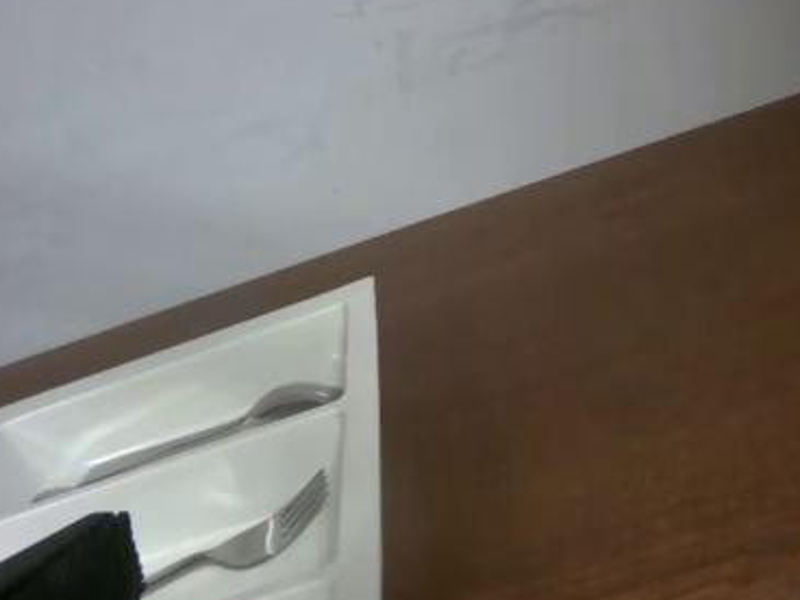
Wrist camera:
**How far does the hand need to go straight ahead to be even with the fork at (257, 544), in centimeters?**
Estimated 19.1 centimetres.

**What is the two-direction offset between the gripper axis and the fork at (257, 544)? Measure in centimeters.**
Move the gripper 10.4 centimetres to the left and 18.7 centimetres down.

